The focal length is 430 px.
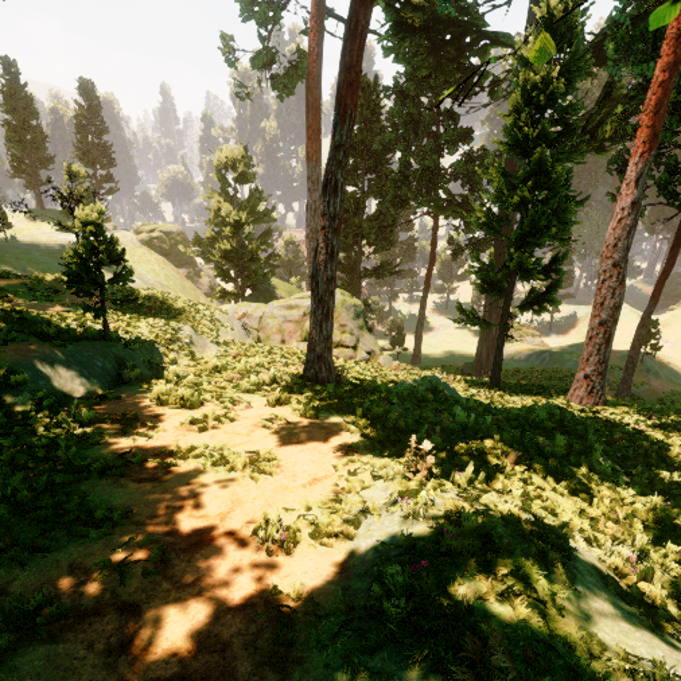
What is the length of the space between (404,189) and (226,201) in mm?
18047

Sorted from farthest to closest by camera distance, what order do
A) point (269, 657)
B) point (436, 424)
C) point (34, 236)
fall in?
point (34, 236) → point (436, 424) → point (269, 657)

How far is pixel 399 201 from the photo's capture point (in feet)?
113

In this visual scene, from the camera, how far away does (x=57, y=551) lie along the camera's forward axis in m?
5.32

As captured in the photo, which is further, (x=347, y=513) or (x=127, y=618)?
(x=347, y=513)

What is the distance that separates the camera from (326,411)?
1038 cm

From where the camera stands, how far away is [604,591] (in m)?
4.44

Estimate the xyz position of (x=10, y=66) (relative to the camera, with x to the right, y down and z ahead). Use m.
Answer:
(-37.48, -30.99, 51.55)

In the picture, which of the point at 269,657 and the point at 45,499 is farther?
the point at 45,499

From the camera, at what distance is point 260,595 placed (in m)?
4.75

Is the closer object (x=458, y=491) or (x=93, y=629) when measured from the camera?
(x=93, y=629)

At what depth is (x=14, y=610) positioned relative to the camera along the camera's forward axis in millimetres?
4442

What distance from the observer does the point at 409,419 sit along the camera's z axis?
10.3 metres

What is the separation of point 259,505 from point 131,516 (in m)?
1.78

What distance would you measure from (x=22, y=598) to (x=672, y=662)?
20.8ft

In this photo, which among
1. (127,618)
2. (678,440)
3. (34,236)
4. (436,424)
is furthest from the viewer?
(34,236)

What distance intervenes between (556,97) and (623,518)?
15.7 meters

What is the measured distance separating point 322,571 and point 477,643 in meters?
2.18

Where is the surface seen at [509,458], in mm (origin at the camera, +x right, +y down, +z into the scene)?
(3047, 2131, 7579)

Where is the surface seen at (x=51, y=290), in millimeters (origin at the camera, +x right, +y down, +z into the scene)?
(-12510, -2145, 19194)

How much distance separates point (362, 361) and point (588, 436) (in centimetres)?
1372

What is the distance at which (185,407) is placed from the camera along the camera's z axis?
10.2 metres

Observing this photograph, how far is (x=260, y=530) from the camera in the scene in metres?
5.61
